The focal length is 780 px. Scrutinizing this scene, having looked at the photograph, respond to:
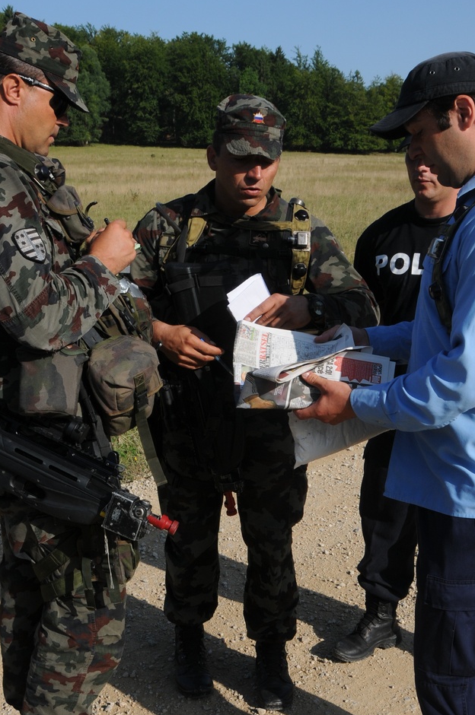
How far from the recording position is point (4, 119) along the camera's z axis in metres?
2.29

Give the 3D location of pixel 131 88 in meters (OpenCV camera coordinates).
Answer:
(-9.68, -24.56, 72.88)

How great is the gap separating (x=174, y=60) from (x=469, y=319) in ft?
265

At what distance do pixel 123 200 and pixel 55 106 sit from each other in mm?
18619

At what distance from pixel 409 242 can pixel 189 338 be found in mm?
1173

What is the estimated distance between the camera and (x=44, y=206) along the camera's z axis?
2.30m

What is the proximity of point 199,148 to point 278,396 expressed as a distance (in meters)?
61.4

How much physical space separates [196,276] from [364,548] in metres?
2.06

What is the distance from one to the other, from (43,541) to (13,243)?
0.90 m

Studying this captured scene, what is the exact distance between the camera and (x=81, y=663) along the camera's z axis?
2.40 metres

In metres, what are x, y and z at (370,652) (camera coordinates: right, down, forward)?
(0.61, 1.35, 3.48)

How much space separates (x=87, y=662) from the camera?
7.94 feet

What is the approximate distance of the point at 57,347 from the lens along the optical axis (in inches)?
83.6

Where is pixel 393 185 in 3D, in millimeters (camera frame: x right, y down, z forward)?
(5403, -5931, 27157)

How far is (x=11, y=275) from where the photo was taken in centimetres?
202

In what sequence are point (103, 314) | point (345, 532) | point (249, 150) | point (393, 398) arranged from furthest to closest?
1. point (345, 532)
2. point (249, 150)
3. point (103, 314)
4. point (393, 398)

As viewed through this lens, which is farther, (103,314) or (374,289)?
(374,289)

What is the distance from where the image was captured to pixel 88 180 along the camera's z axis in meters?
26.1

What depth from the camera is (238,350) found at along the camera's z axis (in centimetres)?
248

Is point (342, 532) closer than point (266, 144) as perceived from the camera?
No

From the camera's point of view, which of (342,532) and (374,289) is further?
(342,532)

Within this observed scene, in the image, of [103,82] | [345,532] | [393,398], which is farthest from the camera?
[103,82]

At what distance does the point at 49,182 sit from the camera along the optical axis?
232cm
